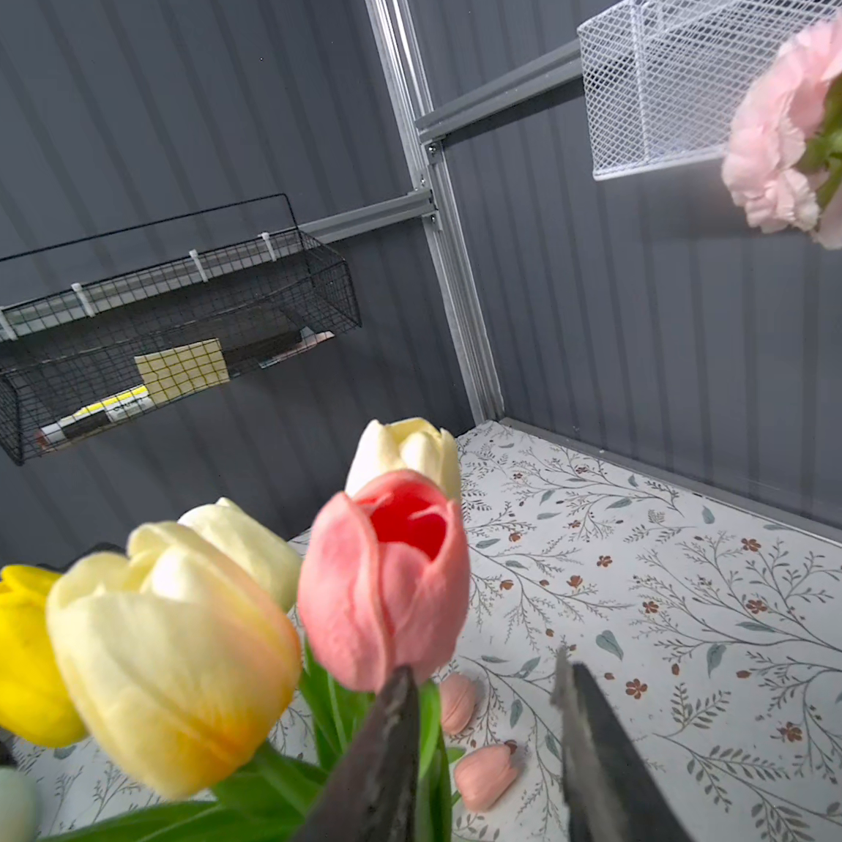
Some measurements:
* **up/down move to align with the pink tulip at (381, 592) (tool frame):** up: 2.1 cm
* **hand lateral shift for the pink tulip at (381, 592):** left: 2.1 cm
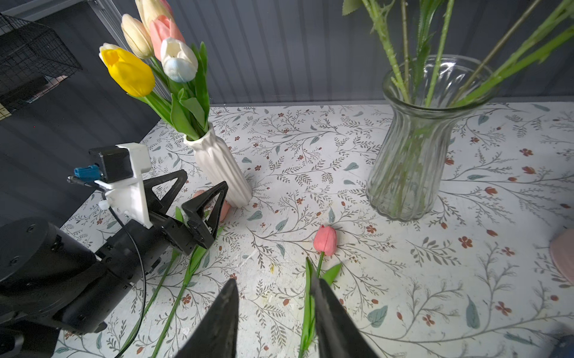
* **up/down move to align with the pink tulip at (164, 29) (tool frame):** up: 12.0 cm
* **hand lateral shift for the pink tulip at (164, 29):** left: 11.4 cm
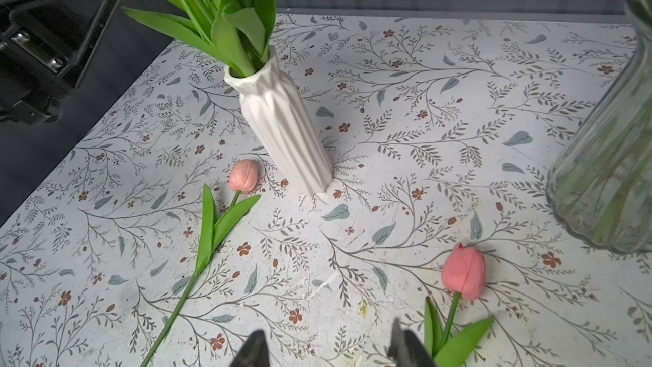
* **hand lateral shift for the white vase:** left: 6.2 cm
